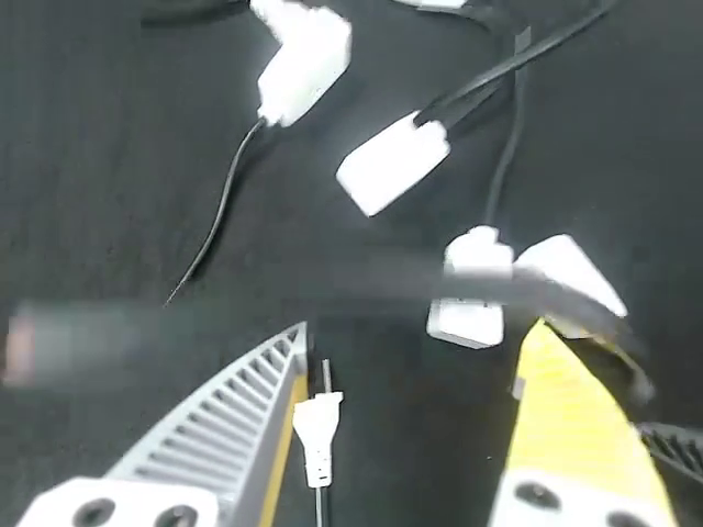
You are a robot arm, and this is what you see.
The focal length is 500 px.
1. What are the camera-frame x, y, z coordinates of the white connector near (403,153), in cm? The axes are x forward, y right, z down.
23.7, 3.1, -4.9
